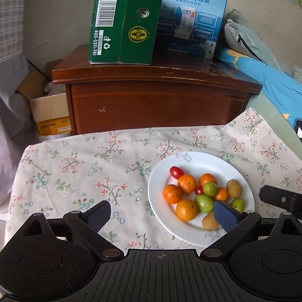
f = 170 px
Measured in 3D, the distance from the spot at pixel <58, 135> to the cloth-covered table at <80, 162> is 238 millimetres.
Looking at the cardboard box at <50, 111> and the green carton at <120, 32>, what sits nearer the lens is the green carton.
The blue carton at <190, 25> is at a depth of 437 millimetres.
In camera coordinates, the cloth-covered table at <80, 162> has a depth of 326 millimetres.
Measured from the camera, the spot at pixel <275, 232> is 60 millimetres away.
